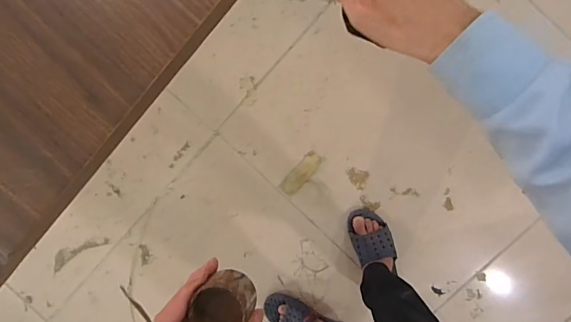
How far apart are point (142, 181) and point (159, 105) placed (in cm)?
23.0

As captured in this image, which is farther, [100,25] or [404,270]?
[404,270]

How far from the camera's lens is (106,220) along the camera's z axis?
131.7 centimetres

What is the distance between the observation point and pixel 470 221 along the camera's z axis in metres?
1.20

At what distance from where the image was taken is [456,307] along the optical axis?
48.91 inches

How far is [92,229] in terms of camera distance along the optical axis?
4.416 ft

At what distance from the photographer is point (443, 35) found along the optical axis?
30.4cm

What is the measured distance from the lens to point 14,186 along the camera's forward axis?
378mm

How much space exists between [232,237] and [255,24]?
62.0 centimetres

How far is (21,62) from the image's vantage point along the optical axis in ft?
1.18

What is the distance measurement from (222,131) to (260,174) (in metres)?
0.17

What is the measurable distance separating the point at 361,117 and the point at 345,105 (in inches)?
2.30

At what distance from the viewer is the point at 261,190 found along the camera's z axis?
1.23 meters

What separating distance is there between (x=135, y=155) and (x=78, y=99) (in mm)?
911

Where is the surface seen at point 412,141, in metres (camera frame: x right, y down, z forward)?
(0.353, -0.053, 1.174)

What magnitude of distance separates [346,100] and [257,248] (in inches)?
19.80

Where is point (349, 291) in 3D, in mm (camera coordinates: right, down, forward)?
(190, 389, 1255)

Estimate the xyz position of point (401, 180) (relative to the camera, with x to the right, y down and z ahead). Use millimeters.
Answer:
(329, 56, 1209)

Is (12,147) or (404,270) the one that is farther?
(404,270)

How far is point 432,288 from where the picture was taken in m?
1.24

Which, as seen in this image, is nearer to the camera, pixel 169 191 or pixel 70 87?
pixel 70 87
